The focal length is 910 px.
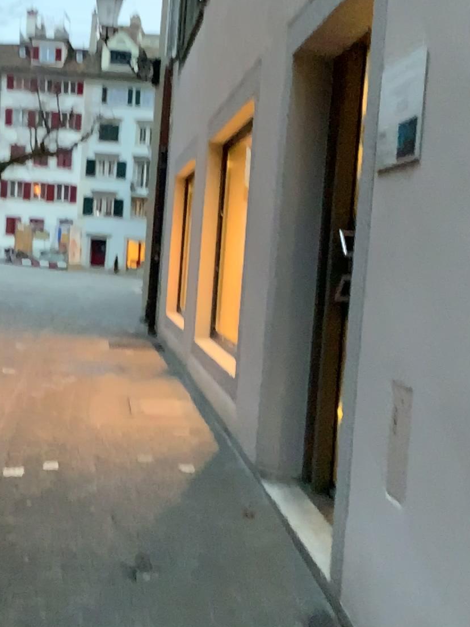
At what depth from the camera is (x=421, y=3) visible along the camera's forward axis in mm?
2497

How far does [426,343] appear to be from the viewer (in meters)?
2.33

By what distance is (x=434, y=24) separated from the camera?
240 centimetres

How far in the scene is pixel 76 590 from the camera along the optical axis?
9.78 ft

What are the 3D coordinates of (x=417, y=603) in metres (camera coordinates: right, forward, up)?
(0.44, 2.27, -0.71)

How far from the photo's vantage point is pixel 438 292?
226 cm

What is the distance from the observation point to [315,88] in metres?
4.39

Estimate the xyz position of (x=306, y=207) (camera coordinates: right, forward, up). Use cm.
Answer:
(34, 435, 51)

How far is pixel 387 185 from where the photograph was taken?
8.77ft

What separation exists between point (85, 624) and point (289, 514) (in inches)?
48.9

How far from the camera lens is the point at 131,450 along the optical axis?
188 inches

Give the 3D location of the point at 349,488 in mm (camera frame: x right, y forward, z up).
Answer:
(362, 2927, -553)

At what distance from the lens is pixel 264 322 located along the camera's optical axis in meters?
4.49
